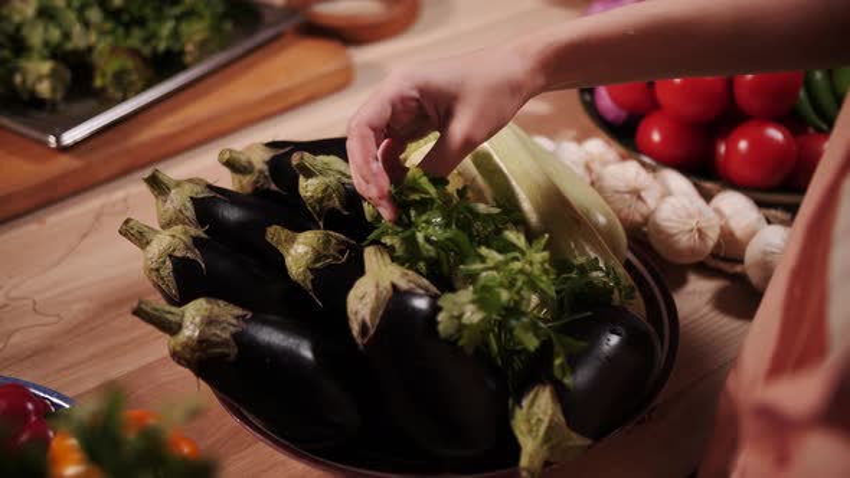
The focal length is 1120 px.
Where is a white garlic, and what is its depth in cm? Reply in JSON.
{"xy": [683, 229], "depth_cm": 89.7}
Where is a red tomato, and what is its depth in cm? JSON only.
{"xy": [767, 94], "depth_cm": 97.3}
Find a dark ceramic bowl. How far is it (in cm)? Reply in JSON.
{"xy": [695, 177], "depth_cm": 98.8}
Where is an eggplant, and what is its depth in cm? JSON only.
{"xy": [268, 367], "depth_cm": 70.6}
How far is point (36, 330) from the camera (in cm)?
89.5
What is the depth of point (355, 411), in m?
0.719
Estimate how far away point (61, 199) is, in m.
1.057
